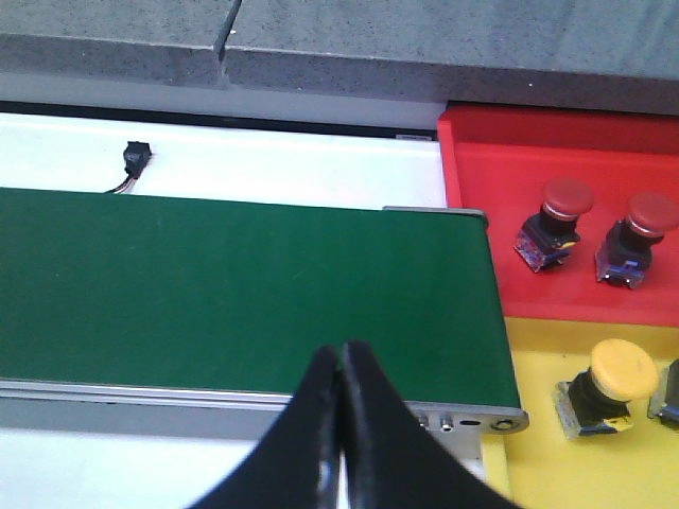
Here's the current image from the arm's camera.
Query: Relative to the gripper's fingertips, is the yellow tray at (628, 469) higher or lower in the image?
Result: Lower
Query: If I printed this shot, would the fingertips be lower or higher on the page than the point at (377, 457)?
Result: Higher
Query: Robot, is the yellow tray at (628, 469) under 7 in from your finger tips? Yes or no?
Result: No
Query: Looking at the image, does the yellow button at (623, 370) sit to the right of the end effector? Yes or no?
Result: Yes
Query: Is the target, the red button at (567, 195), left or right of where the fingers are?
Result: right
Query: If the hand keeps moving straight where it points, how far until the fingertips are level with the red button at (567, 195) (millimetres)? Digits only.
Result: 285
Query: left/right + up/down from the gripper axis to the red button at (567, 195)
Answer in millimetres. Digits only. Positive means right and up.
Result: 168, -35
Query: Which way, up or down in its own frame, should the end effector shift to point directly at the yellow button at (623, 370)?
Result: down
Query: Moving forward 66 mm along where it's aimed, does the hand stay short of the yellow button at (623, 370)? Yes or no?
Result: Yes
